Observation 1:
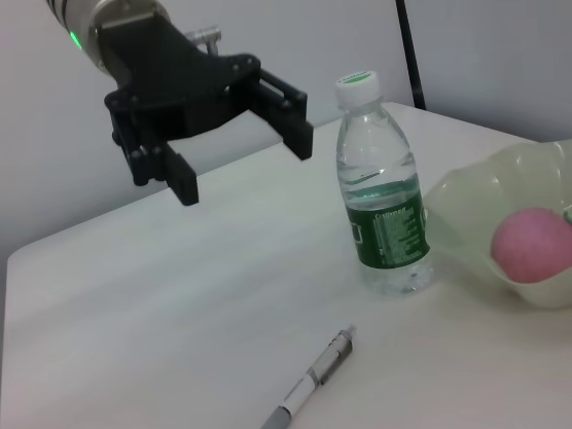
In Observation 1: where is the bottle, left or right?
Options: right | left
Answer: right
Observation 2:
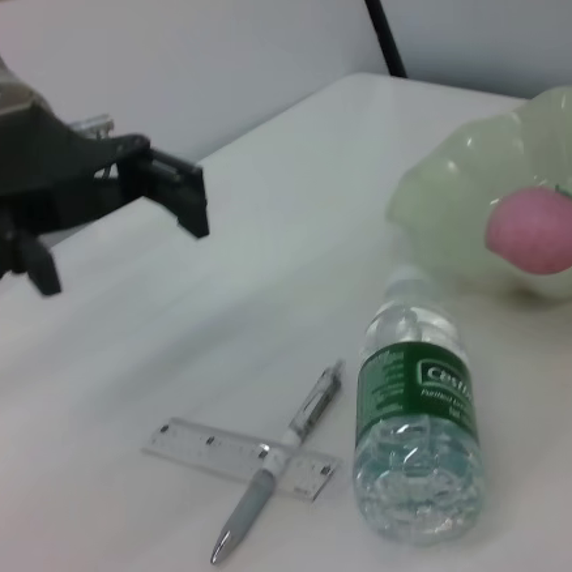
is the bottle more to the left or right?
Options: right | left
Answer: right
